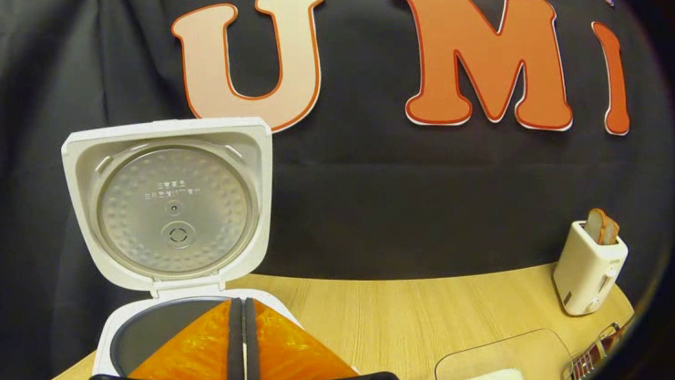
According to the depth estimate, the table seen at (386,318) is 21.9 inches from the camera.
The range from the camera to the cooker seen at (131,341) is 9.1 inches.
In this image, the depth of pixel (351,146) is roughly 20.5 inches.
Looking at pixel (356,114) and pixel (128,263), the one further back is pixel (356,114).
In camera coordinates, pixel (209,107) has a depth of 21.1 inches.
